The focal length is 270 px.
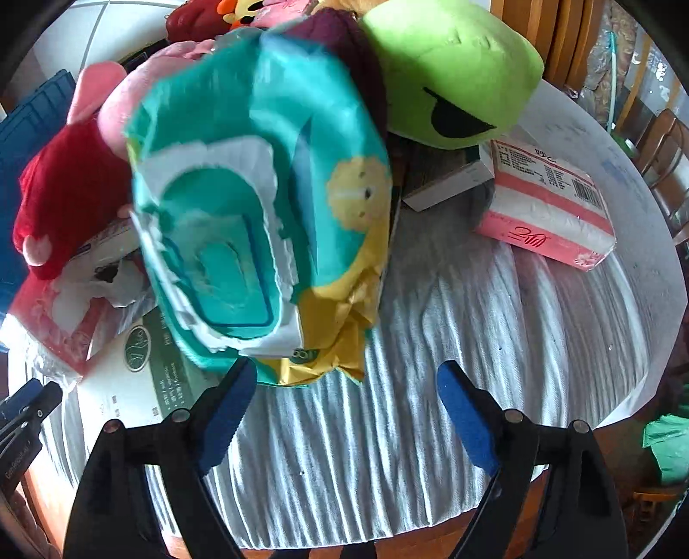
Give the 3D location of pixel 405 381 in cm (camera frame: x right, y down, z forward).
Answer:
(3.6, 5.4, 14.7)

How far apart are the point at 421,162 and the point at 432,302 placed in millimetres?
107

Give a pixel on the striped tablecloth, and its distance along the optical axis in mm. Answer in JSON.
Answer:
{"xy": [495, 323], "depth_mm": 153}

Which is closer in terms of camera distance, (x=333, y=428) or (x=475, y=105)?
(x=475, y=105)

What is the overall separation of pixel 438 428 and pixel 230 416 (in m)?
0.116

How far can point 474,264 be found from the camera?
0.170m

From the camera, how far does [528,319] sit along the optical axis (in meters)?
0.149

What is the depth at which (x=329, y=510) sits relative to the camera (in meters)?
0.120

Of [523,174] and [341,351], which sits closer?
[341,351]

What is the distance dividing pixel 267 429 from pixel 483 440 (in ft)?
0.420

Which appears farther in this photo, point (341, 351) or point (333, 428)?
point (333, 428)

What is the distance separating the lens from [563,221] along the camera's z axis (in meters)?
0.128

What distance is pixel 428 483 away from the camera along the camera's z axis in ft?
0.397

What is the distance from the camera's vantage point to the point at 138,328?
137mm

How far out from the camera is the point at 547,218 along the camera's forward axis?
0.131 metres

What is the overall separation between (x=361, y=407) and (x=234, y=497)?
10.9 centimetres

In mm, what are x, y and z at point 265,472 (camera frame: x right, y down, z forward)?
(-49, 113, 131)

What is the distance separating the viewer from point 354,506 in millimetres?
120
